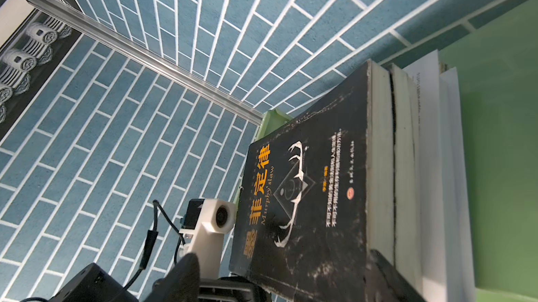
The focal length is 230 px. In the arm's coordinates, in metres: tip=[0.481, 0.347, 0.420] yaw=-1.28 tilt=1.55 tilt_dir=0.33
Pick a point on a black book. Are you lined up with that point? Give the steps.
Black book: at (316, 204)
Going straight down, the gripper lands at: (343, 291)
Offset right in the picture ≈ -0.001 m
Offset up in the picture ≈ 0.047 m
Picture right, in the arm's axes = (cos(yaw), sin(yaw)) = (cos(-1.28), sin(-1.28)) = (0.287, -0.958)
Picture up, in the arm's axes = (-sin(yaw), cos(yaw)) = (0.958, 0.287)
Move = offset right × picture right + offset up × picture up = -0.001 × (0.287, -0.958) + 0.047 × (0.958, 0.287) = (0.045, 0.014) m
New position = tip + move = (0.481, 0.347) + (0.045, 0.014) = (0.526, 0.361) m
Length of the move = √(0.045² + 0.014²) = 0.047 m
Lined up (within 0.02 m)? 0.047 ≥ 0.02, so no
